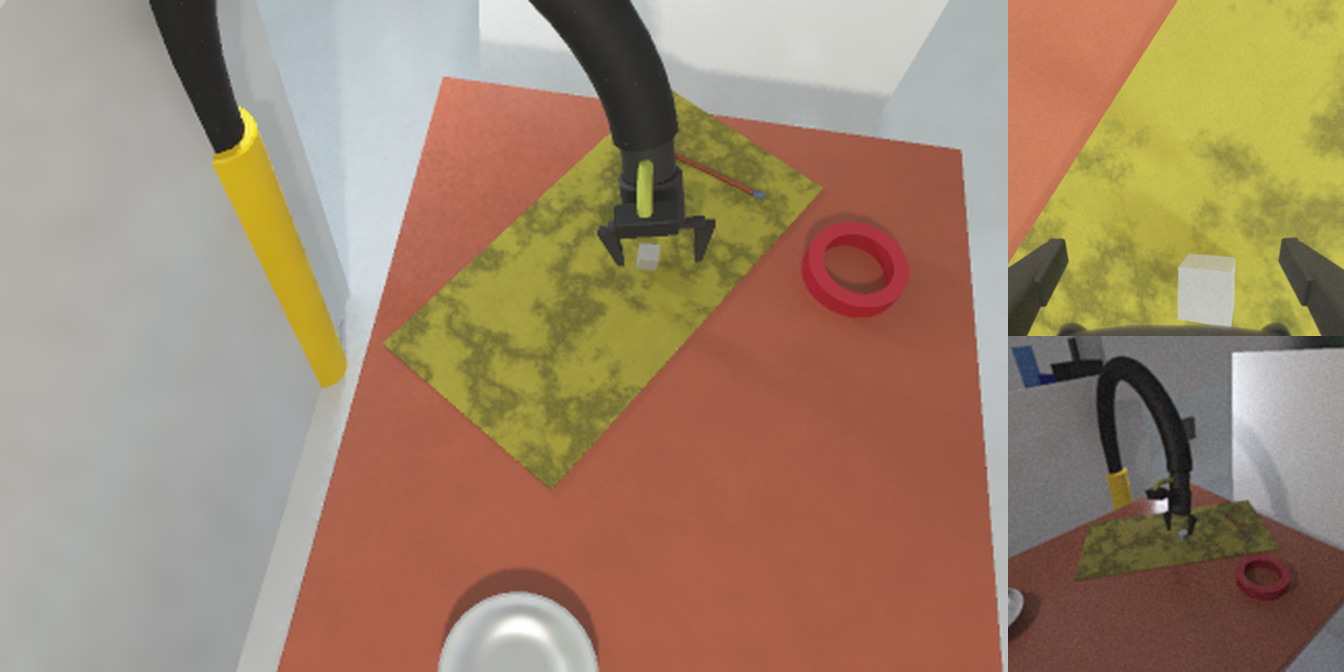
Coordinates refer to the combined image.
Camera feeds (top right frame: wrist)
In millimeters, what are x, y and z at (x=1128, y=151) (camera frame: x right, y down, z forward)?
(-24, -8, 146)

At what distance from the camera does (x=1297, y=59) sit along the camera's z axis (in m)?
0.127

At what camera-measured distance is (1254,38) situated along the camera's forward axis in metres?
0.132

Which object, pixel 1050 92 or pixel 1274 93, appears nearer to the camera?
pixel 1274 93

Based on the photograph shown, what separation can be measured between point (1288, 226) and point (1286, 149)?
0.033 m

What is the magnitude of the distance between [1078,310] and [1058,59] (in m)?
0.136

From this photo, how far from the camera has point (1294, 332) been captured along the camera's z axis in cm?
12.4

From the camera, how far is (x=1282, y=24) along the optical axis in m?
0.129

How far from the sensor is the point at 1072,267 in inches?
6.00

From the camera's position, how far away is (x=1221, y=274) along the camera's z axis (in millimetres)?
112

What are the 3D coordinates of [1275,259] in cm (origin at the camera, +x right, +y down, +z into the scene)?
(4.3, 4.0, 12.7)

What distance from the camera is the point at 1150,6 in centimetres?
14.8

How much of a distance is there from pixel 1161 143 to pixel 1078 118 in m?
0.050

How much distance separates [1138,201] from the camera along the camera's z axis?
0.144m

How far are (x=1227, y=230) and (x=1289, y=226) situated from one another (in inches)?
1.04
